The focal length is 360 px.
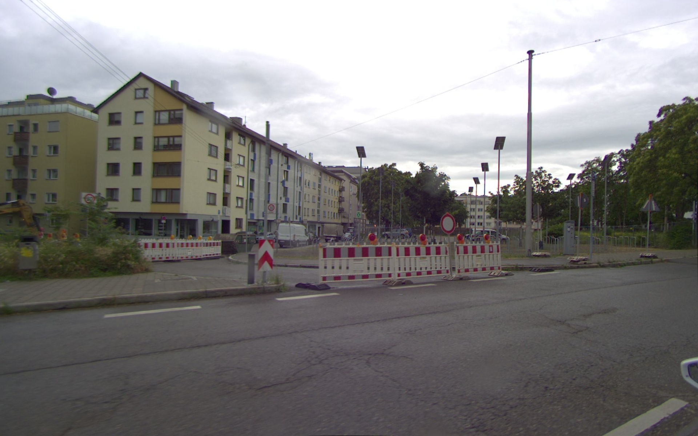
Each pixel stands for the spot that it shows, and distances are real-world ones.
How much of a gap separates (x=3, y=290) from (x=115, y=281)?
80.6 inches

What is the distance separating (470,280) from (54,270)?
39.5ft

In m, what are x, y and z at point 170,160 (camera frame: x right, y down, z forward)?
(-19.56, -6.23, 38.63)

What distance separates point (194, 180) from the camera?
39891 millimetres

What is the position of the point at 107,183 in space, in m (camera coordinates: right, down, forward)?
(-27.55, -4.01, 40.39)

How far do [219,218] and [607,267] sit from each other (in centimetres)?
4081

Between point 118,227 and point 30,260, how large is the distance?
2.27 metres

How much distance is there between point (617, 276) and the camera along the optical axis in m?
10.8

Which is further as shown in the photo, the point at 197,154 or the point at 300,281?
the point at 197,154

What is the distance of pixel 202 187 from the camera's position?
41247mm

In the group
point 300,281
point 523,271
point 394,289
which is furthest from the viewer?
point 523,271

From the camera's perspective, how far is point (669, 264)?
1402cm

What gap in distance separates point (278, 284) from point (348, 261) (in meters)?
6.24

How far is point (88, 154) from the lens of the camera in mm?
45297

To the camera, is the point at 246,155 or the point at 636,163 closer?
the point at 636,163

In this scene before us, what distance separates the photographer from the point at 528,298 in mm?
7325

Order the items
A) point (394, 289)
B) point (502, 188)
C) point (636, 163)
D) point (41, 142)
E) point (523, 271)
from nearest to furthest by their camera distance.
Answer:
point (394, 289), point (523, 271), point (636, 163), point (502, 188), point (41, 142)

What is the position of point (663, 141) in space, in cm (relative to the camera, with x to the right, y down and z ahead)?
(2432, -594, 2790)

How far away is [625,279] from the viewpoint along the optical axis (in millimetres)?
10051

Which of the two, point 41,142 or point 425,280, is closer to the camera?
point 425,280

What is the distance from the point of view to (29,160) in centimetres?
4363

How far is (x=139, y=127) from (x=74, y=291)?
1499 inches

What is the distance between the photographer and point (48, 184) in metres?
42.8
